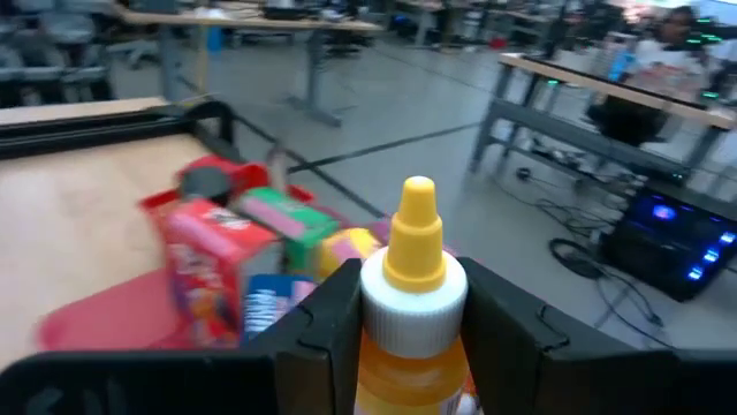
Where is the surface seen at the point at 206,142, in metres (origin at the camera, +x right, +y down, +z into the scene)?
(-0.266, -0.111, 0.603)

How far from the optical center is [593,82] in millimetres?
1784

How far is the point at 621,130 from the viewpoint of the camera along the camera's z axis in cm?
216.7

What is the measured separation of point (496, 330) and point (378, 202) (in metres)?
2.115

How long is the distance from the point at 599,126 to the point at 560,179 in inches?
29.49

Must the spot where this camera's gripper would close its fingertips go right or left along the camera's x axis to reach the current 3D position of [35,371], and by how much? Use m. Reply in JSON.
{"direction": "left", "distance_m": 0.042}

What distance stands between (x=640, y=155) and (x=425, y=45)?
373.4 cm

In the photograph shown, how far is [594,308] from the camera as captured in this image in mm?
1733

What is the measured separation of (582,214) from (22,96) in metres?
3.158

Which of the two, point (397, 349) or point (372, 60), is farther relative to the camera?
point (372, 60)

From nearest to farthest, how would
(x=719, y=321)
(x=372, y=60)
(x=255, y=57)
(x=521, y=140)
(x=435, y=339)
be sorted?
1. (x=435, y=339)
2. (x=719, y=321)
3. (x=521, y=140)
4. (x=255, y=57)
5. (x=372, y=60)

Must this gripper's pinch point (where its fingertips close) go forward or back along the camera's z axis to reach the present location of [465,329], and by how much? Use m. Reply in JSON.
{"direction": "back", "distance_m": 0.017}

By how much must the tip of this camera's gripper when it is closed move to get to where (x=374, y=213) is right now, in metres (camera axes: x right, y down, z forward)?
(0.013, -0.001, 1.961)

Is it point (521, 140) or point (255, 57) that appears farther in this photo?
point (255, 57)

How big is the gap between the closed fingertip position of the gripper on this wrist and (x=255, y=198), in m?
0.205

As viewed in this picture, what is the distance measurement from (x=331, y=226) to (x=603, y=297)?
6.488 ft

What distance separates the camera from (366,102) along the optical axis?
373.7 cm

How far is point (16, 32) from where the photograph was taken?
61.53 inches

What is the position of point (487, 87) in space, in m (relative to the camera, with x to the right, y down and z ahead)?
(1.556, -1.641, 4.935)

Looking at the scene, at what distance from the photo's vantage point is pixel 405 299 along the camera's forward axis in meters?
0.083

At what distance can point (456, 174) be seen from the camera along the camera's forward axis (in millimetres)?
2706

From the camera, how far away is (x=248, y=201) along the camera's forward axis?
28.5cm

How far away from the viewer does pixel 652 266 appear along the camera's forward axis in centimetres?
197.0

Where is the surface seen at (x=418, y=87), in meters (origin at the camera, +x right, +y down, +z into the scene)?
(0.584, -1.503, 4.528)

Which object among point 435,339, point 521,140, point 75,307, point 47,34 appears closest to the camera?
point 435,339

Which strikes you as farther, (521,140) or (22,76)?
(521,140)

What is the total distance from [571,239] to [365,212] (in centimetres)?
124.5
